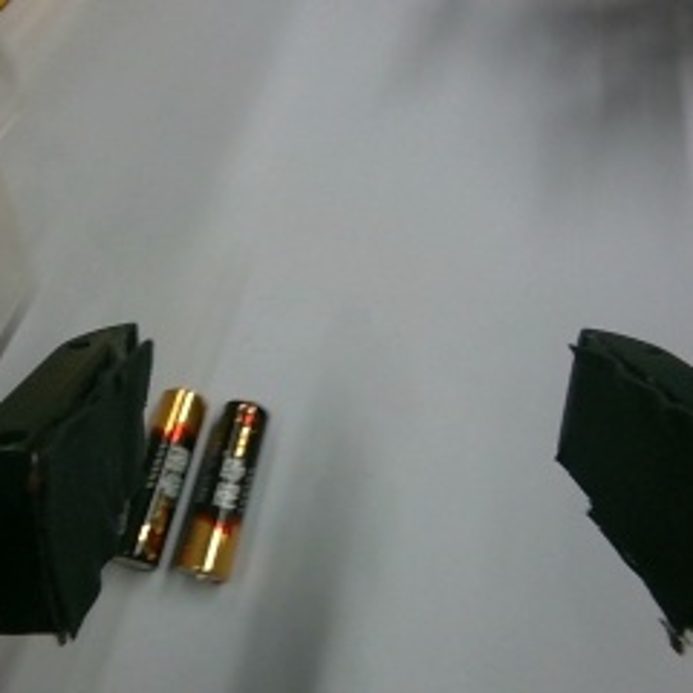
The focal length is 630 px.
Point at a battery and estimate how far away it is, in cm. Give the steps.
Position in the image: (232, 454)
Edge pixels: (200, 579), (243, 402)
Size in pixels = √((243 - 200)² + (579 - 402)²) = 182 px
True size ≈ 4.9 cm
Distance = focal length × true size / size in pixels = 630 × 4.9 / 182 = 17.0 cm
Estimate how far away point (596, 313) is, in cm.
22.7
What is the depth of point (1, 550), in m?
0.07
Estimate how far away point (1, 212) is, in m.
0.15
